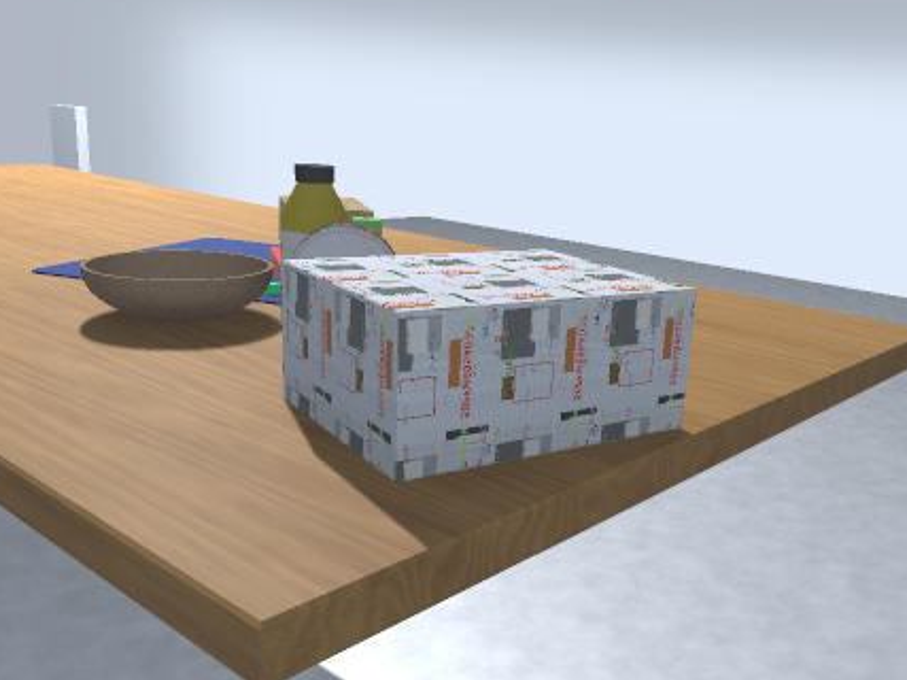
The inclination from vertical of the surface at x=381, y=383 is 0 deg.
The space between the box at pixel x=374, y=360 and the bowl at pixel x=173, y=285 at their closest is 0.169 meters.
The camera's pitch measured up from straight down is 76 deg.
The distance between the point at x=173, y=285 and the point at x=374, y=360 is 0.296 meters.
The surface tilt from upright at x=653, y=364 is 0 deg.
